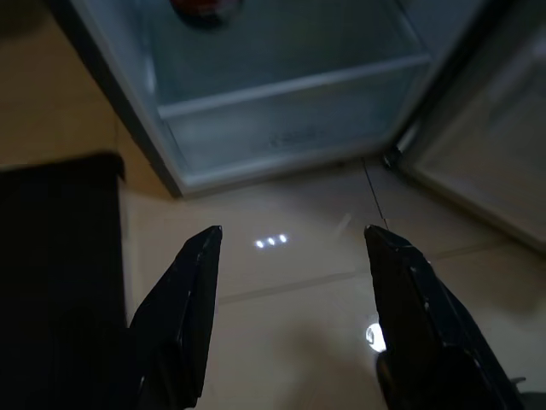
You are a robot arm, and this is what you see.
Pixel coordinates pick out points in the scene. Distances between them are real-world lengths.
Measured point to point, the point at (238, 166) and the point at (176, 204) are 6.8 inches apart.
The distance from the point at (456, 37) to the point at (296, 135) is 13.0 inches.
The z-distance from the camera to the point at (296, 135) is 28.8 inches.
The range from the camera to the point at (322, 178) is 32.6 inches.
The distance of the point at (322, 178) from the point at (98, 59) is about 21.3 inches.
The depth of the point at (176, 204) is 31.0 inches.
The z-distance from the camera to the point at (98, 59) is 15.9 inches.
The camera's distance to the point at (9, 34) comes out to 35.8 inches.
